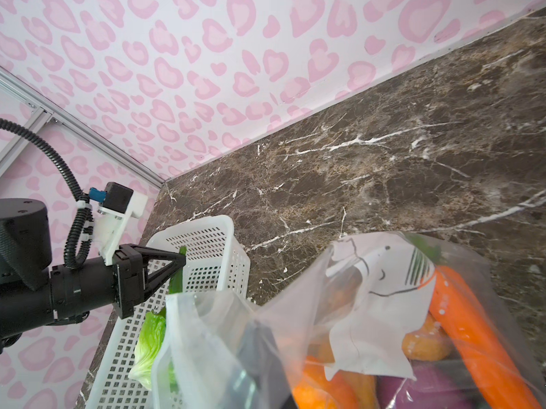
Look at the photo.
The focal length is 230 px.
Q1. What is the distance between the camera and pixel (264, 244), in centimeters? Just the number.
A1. 44.9

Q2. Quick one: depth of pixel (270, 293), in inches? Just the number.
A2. 15.5

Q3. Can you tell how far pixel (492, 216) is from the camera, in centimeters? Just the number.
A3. 28.4

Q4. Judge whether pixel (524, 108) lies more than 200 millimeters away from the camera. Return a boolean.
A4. True

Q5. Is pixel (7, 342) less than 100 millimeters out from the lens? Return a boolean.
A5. False

